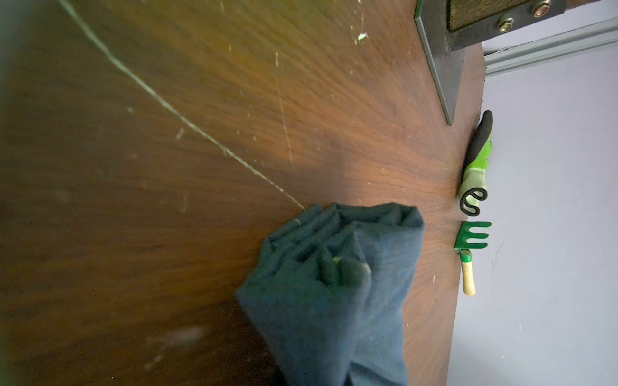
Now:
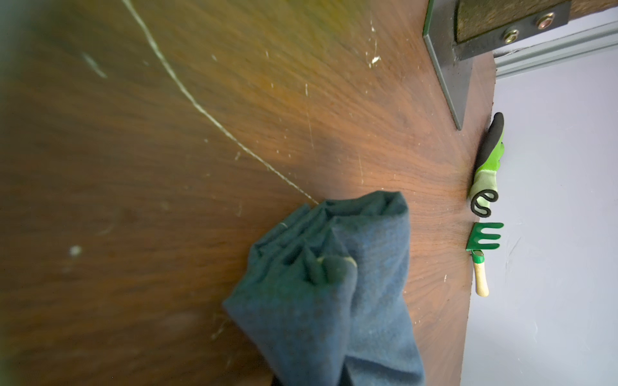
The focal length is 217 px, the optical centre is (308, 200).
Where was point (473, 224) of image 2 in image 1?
[462, 223]
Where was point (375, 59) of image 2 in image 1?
[361, 35]
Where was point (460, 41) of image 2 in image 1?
[452, 29]
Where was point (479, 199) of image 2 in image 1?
[468, 197]
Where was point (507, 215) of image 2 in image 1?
[494, 213]
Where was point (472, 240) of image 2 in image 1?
[460, 239]
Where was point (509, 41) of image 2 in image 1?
[503, 31]
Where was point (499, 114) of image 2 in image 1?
[488, 112]
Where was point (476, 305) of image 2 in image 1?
[463, 304]
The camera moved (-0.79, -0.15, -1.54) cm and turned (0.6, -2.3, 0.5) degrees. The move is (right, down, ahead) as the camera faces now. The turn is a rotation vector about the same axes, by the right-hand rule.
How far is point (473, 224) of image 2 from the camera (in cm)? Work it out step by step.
Same point in image 1: (462, 223)
Lens distortion: small
With the camera's turn undone = (462, 223) rotated by (-0.6, 2.3, -0.5) degrees = (476, 225)
Parallax in x = 476 - 473 = 3 px, too small to triangulate
Depth by eye ≈ 43.4 cm
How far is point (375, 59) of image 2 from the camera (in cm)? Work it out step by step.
Same point in image 1: (361, 35)
Lens distortion: small, but non-square pixels can throw off triangulation
Depth by eye ≈ 13.0 cm
